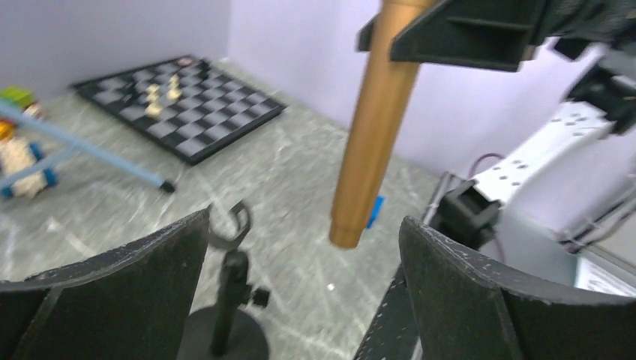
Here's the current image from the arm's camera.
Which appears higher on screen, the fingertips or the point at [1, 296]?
the fingertips
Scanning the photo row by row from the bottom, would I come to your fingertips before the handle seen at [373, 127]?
yep
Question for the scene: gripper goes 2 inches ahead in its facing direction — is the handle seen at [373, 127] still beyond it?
yep
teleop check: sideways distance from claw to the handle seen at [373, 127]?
4.2 centimetres right
